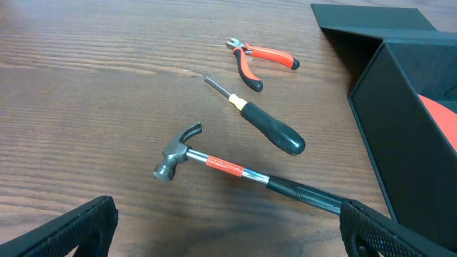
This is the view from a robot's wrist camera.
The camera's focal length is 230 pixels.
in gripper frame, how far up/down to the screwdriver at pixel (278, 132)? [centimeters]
3.2cm down

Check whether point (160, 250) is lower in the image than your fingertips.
yes

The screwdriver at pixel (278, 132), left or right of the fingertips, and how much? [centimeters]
4.9cm to the right

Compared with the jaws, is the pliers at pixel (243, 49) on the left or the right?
right

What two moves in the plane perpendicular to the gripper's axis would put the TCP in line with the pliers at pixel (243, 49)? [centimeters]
1.9cm to the right; 3.0cm up

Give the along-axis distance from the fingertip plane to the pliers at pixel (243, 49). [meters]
0.268m

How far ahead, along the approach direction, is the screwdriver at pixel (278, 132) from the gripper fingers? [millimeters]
136mm

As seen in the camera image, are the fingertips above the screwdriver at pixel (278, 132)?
no

